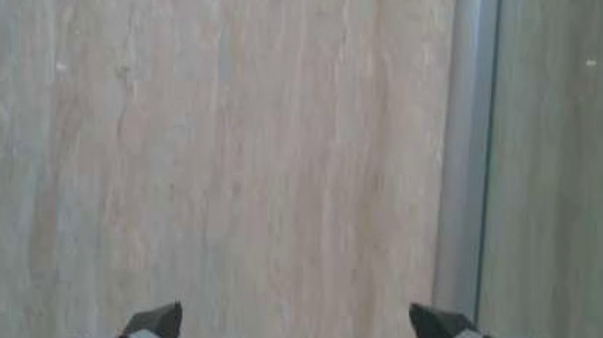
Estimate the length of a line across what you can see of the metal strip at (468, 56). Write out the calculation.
True size ≈ 4.2 cm
Edge pixels: (452, 55), (493, 58)
Size in the image = sqrt((493 - 452)^2 + (58 - 55)^2) = 41 px
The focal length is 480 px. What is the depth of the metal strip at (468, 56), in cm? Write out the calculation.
Depth = focal length * true size / size in the image = 480 * 4.2 / 41 = 49.2 cm
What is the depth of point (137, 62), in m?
0.47
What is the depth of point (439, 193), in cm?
53.6
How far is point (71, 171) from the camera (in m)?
0.46
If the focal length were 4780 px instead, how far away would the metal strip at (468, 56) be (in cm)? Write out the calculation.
Depth = focal length * true size / size in the image = 4780 * 4.2 / 41 = 489.7 cm
